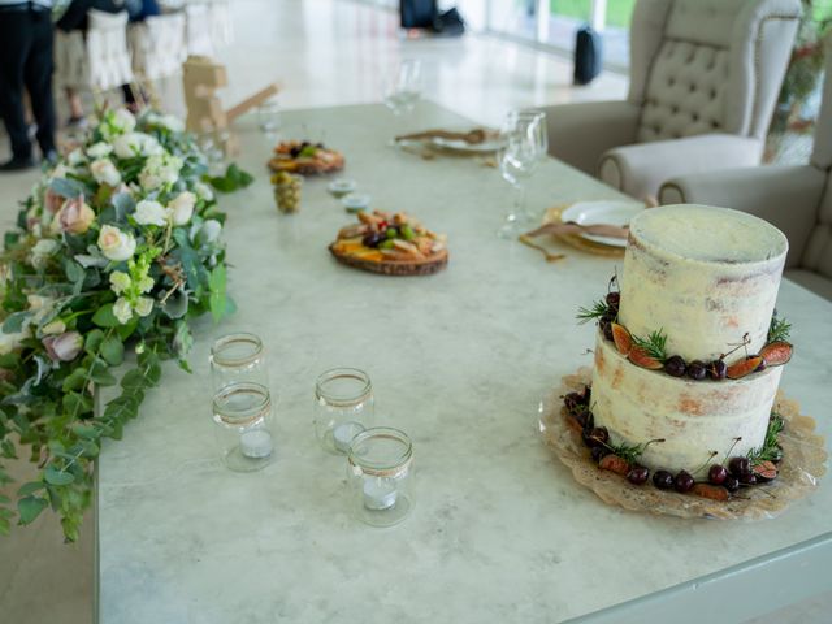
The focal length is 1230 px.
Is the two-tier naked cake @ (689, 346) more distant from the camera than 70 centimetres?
yes
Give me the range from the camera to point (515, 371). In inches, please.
around 63.6 inches
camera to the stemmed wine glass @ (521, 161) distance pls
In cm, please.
around 198.9 centimetres
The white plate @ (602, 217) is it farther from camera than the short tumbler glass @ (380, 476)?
yes
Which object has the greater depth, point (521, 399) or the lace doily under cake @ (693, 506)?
point (521, 399)
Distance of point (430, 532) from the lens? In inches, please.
around 52.9 inches
